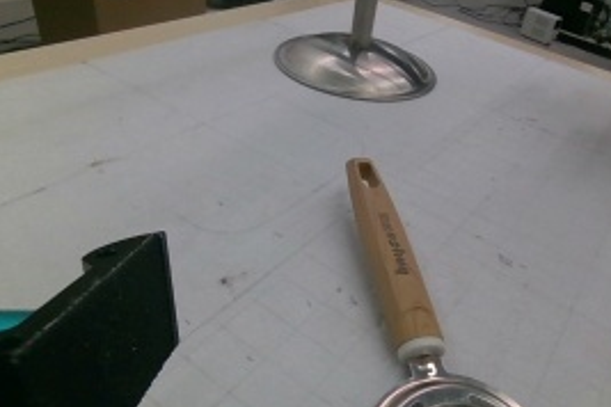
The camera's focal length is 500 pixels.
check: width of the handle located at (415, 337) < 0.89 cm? No.
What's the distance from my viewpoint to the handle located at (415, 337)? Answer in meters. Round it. 0.20 m.
